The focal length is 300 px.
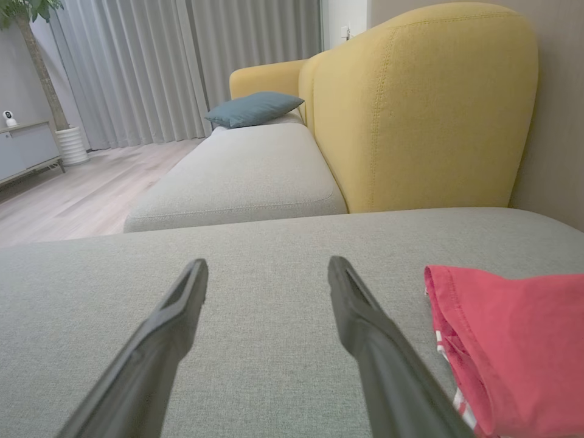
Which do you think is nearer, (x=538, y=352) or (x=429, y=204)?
(x=538, y=352)

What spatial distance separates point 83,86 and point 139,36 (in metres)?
0.94

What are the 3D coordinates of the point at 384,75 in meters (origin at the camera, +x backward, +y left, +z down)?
(-0.564, -0.162, -0.252)

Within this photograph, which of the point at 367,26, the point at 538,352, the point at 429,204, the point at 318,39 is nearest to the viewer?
the point at 538,352

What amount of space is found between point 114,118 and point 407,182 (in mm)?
4098

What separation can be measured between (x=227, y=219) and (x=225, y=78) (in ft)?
11.01

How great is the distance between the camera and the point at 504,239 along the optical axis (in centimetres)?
41.4

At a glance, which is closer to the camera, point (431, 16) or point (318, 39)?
point (431, 16)

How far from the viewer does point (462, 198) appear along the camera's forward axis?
63.2cm

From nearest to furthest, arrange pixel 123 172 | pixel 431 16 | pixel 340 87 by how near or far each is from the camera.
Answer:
pixel 431 16, pixel 340 87, pixel 123 172

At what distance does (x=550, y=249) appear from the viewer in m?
0.39

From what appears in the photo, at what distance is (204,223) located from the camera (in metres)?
0.70

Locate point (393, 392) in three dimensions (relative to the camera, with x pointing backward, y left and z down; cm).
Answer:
(-6.6, -2.3, 3.9)

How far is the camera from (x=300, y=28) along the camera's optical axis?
3.40m

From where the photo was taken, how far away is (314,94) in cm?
157.1

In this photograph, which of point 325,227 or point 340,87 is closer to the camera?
point 325,227

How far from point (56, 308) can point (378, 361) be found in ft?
1.34

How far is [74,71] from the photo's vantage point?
342.3 centimetres

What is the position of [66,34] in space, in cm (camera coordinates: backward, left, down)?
(-325.7, 256.3, -210.7)

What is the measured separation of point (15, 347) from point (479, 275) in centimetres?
46.9

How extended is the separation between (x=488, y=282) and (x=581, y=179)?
1.329 ft

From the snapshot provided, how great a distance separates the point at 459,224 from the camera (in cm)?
46.3

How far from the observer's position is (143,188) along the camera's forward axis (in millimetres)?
2075
